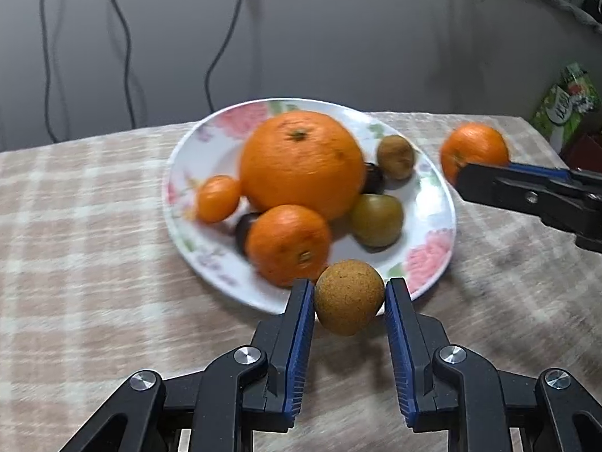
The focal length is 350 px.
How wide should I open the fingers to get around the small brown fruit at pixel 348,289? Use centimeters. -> Approx. 2.2 cm
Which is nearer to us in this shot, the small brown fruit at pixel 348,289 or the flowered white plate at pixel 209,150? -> The small brown fruit
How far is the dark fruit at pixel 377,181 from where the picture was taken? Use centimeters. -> Approx. 23.2 cm
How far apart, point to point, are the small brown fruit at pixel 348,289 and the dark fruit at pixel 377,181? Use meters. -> Approx. 0.130 m
